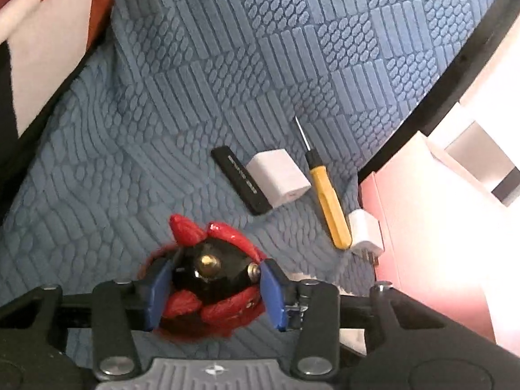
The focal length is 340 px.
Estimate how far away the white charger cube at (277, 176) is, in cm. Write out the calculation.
Actual span ≈ 6.2 cm
Opposite edges: (261, 152), (294, 200)
Apparent span = √((294 − 261)² + (200 − 152)²) = 58 px
Distance = focal length × actual span ÷ apparent span = 340 × 6.2 ÷ 58 = 36.3 cm
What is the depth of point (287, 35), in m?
0.324
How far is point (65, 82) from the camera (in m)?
0.270
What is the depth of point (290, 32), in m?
0.322
